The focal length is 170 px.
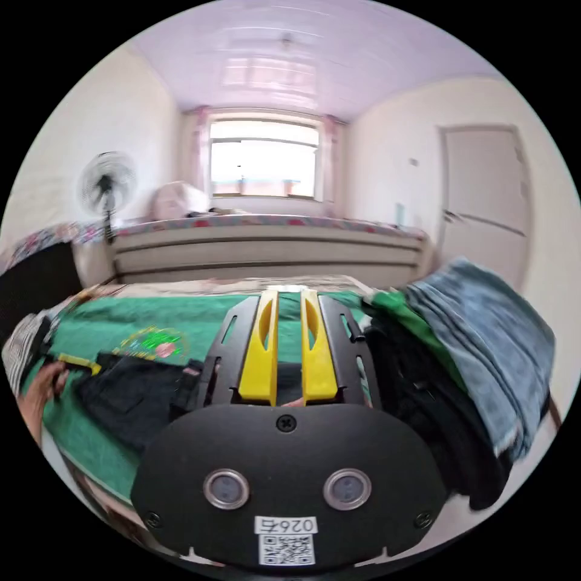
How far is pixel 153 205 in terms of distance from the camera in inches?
68.68

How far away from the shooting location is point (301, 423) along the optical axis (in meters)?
0.045
